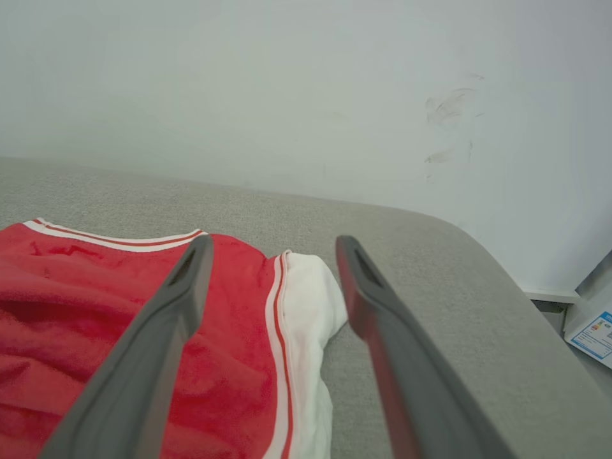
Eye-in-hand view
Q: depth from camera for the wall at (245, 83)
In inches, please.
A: 19.7 inches
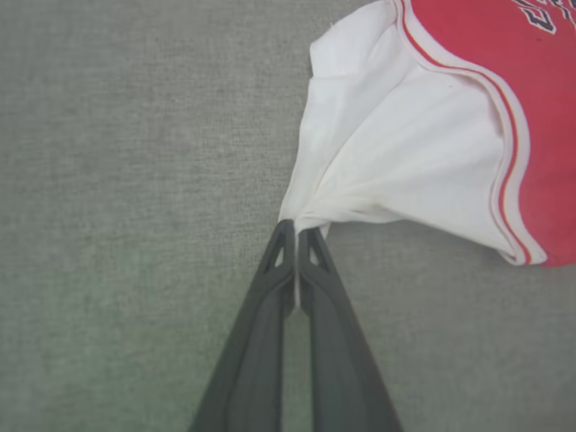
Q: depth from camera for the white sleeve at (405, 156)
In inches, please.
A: 4.9 inches
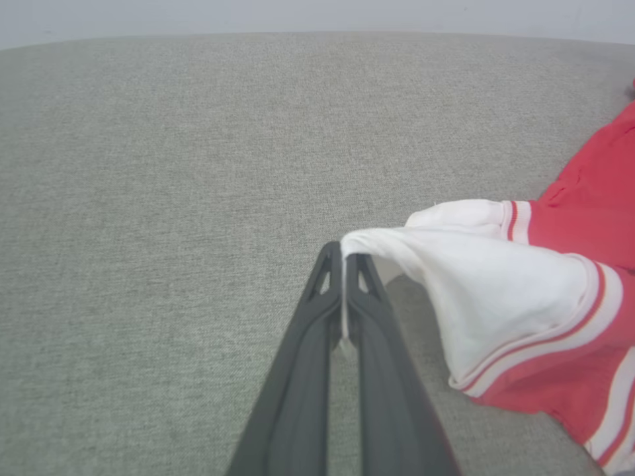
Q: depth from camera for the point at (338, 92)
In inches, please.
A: 10.4 inches
